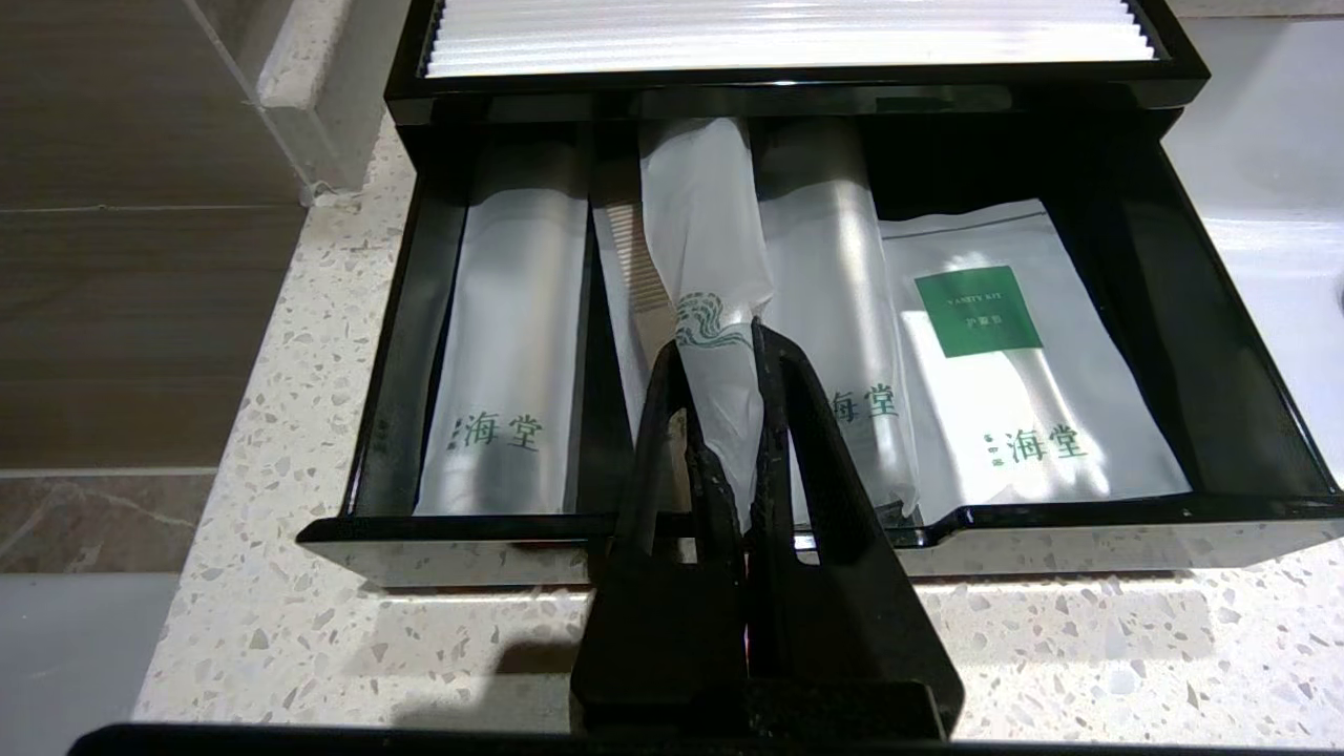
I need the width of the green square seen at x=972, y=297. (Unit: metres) 0.028 metres.
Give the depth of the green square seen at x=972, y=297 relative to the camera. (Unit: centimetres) 19.4 centimetres.
